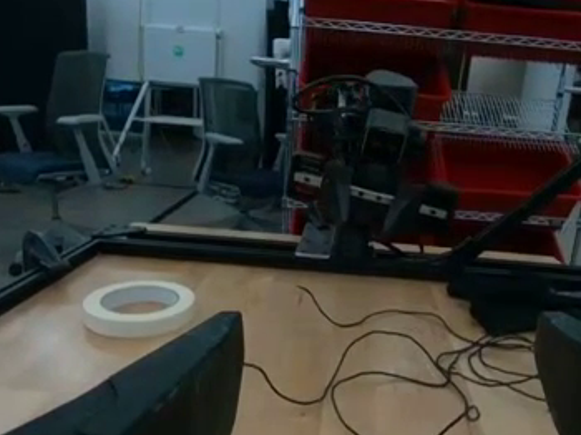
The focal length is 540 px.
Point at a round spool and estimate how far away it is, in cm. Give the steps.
Pixel: (118, 324)
Opposite edges: (83, 309), (191, 309)
Apparent size = 191 - 83 = 108 px
Real size ≈ 10.6 cm
Depth = focal length · real size / apparent size = 540 · 10.6 / 108 = 53.0 cm
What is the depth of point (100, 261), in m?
0.737
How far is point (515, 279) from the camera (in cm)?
68.2
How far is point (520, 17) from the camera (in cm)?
171.5
